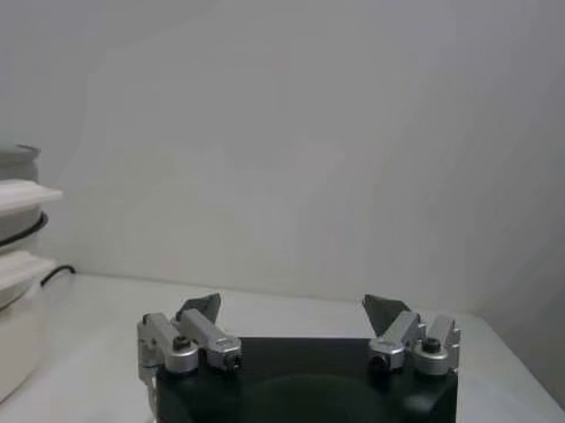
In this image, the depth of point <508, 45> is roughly 495 millimeters.
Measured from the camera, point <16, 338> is 330 millimeters away.
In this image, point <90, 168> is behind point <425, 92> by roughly 81 millimeters.
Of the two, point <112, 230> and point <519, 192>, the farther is point <112, 230>.
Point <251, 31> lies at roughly 530 millimeters from the camera.
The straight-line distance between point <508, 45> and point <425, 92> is 116 millimeters.
